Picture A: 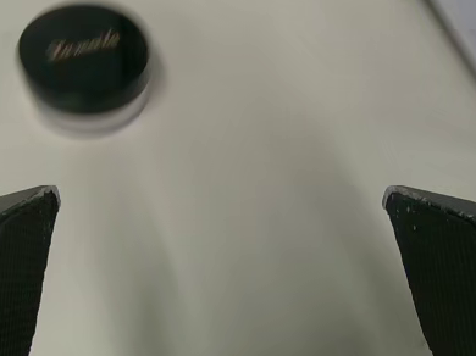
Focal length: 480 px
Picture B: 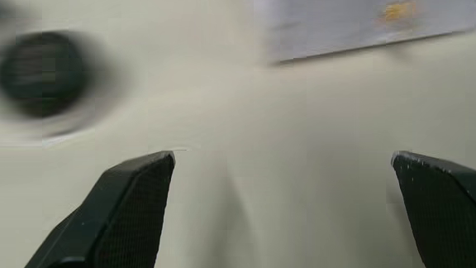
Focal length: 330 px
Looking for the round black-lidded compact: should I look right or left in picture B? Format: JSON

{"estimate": "left"}

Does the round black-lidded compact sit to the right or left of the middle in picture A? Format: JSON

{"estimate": "left"}

